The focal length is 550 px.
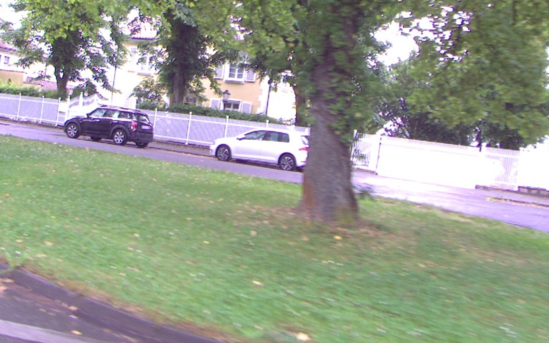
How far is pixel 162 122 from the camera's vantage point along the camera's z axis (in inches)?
1117

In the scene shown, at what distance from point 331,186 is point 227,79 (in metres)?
30.4

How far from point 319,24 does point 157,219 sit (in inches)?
136

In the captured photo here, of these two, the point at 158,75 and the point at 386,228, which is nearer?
the point at 386,228

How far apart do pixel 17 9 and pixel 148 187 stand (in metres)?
28.6

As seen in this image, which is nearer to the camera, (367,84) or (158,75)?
(367,84)

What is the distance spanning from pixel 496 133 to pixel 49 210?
24.5 m

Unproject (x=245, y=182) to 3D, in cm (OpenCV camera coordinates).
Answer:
(-70, 25, 1276)

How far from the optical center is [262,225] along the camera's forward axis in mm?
7477

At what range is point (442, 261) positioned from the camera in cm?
697

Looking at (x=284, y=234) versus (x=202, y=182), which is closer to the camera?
(x=284, y=234)

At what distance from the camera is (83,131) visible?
77.1 ft

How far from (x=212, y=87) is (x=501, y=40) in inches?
938

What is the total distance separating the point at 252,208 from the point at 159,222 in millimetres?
1735

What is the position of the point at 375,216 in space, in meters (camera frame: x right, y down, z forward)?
(1.63, 0.71, 9.38)

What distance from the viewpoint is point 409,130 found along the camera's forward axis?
36.3 m

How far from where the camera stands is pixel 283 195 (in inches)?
437

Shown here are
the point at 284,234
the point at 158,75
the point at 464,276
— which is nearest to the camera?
the point at 464,276

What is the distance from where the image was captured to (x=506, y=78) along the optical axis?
31.2 ft

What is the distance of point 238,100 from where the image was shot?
36.8m

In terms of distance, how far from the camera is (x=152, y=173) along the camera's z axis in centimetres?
1180

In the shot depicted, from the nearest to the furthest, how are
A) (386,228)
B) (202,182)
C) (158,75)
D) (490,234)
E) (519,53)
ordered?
1. (386,228)
2. (490,234)
3. (519,53)
4. (202,182)
5. (158,75)

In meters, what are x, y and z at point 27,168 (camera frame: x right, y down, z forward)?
(-4.94, -0.05, 10.62)
